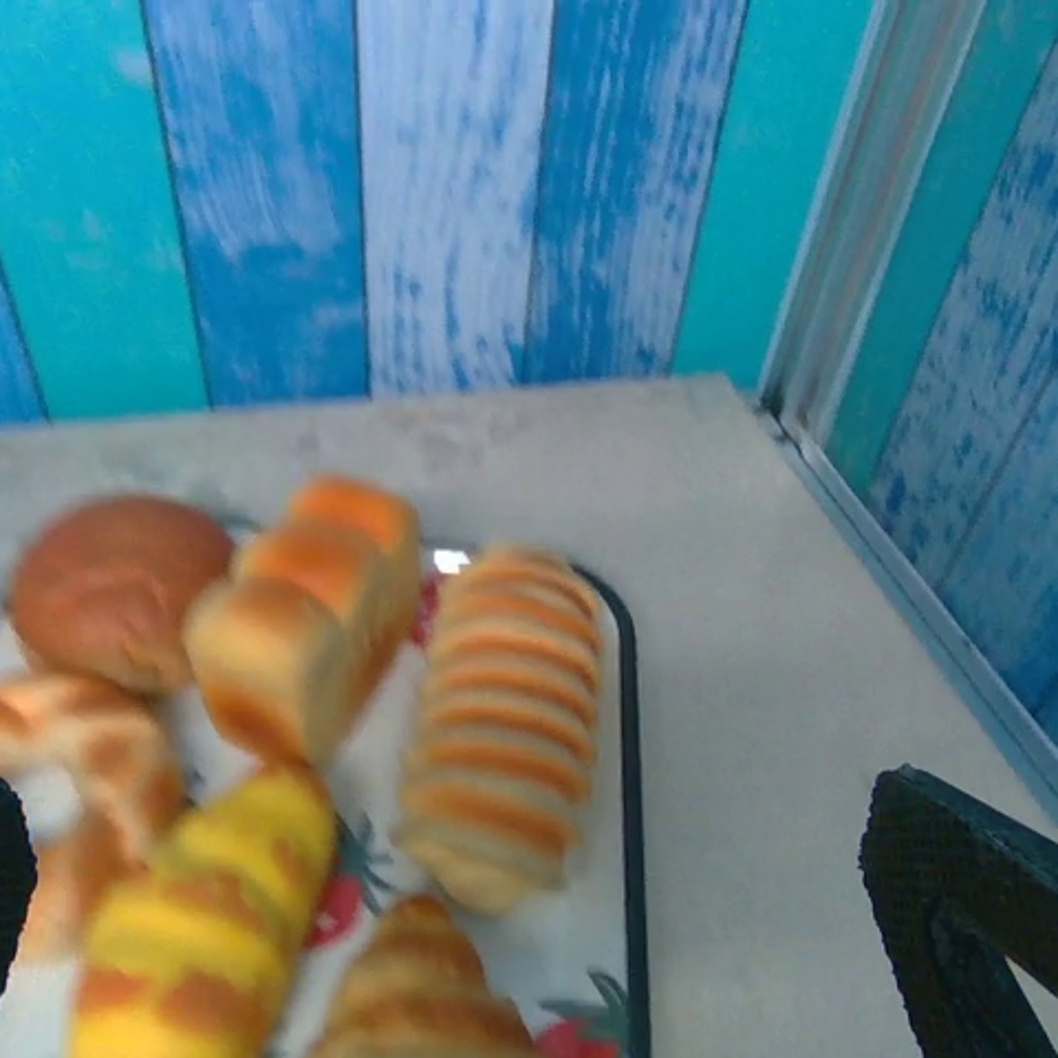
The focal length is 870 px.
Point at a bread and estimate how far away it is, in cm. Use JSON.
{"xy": [195, 946], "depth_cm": 23.8}
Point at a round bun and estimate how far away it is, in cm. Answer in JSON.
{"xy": [111, 574], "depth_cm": 33.0}
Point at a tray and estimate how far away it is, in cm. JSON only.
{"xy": [567, 953], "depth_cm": 27.7}
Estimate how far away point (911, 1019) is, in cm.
8.7
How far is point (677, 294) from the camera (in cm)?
51.4
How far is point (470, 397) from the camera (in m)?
0.515
